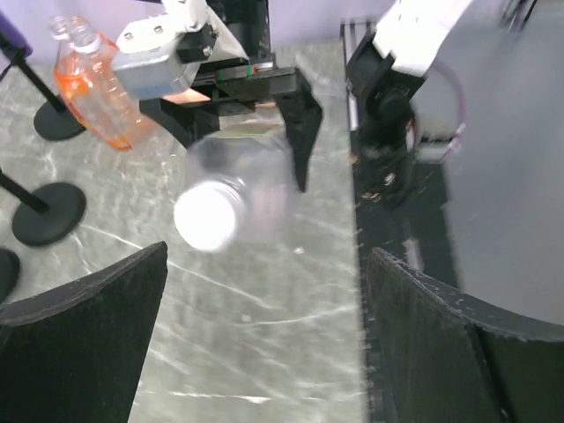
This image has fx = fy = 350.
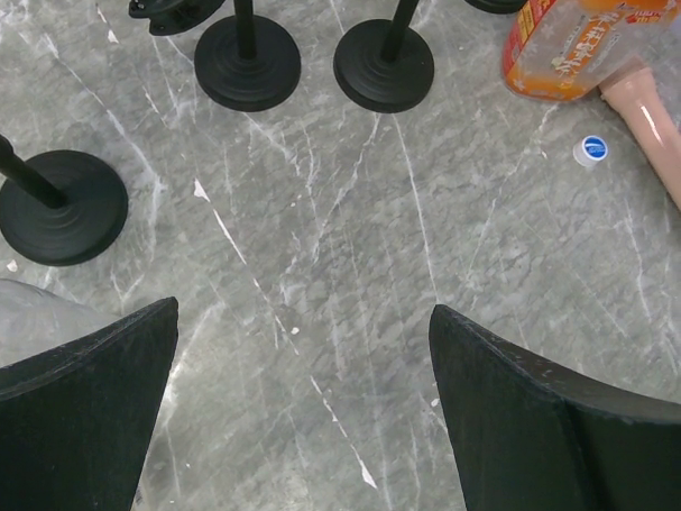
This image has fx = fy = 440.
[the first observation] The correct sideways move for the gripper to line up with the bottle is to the left.
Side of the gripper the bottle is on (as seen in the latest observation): right
